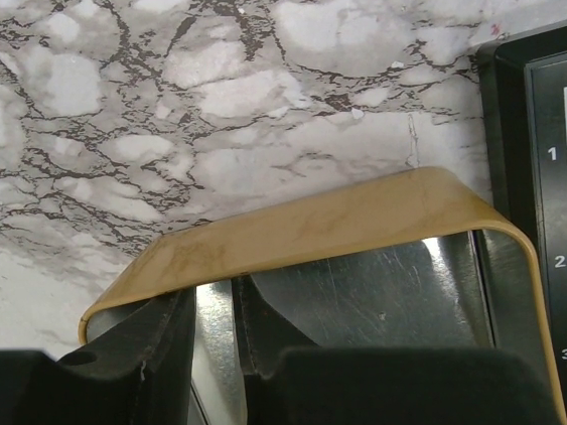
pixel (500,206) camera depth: 5 in
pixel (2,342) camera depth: 7 in
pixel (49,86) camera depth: 6 in
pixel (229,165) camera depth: 6 in
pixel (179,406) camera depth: 4 in
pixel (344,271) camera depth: 6 in
